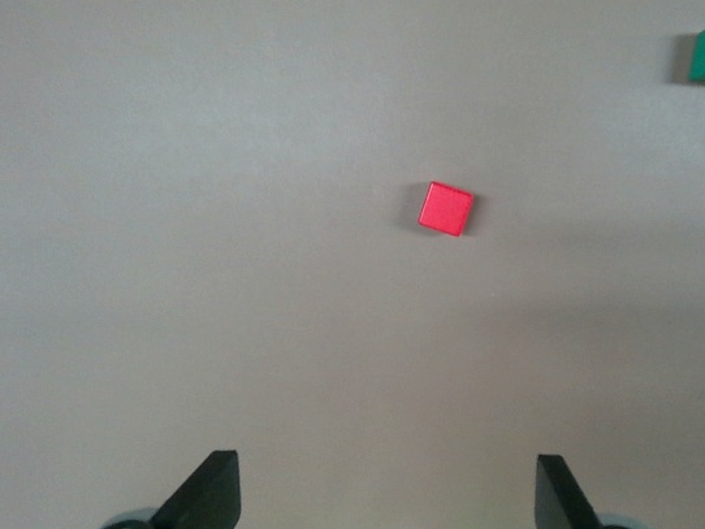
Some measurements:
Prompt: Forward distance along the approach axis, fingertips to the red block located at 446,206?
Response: ~40.8 centimeters

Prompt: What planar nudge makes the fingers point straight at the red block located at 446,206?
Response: right 3.9 centimeters; up 12.6 centimeters

